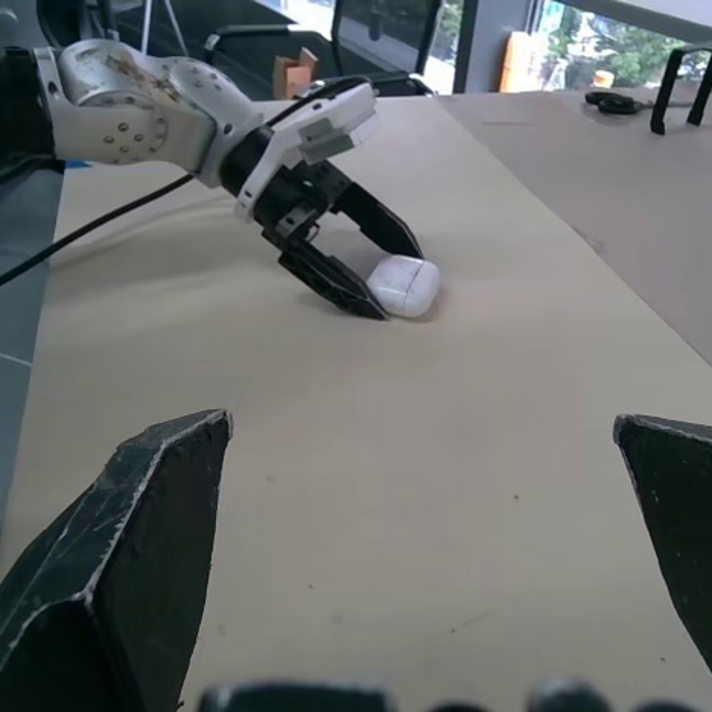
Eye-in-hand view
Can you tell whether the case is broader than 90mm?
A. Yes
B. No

B.

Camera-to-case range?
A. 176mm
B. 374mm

B.

